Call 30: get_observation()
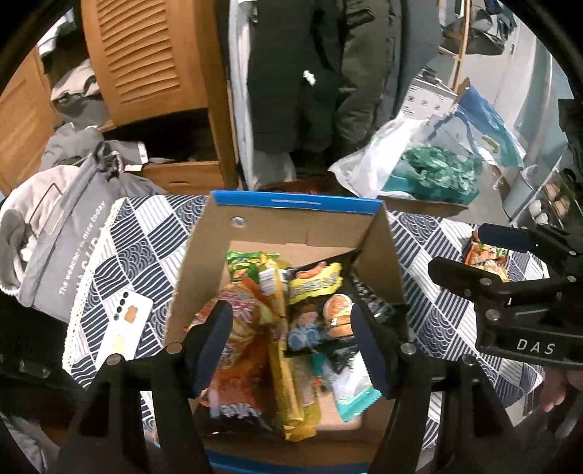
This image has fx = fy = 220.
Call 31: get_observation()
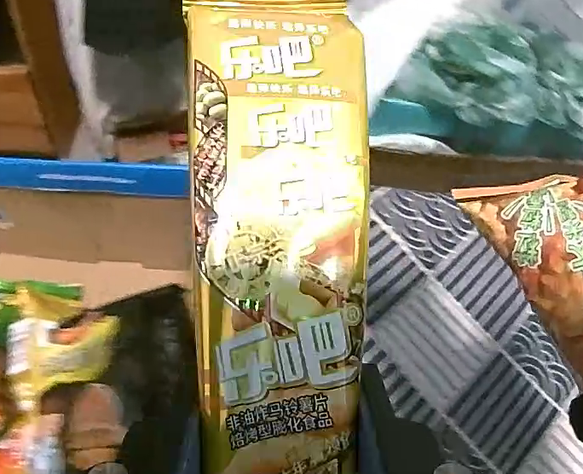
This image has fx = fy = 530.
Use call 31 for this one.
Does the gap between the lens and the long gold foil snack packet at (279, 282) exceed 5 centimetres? yes
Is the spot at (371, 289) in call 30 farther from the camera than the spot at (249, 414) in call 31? yes
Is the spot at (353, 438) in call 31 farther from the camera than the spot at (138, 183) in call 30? no
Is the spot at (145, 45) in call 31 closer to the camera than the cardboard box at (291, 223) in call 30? no
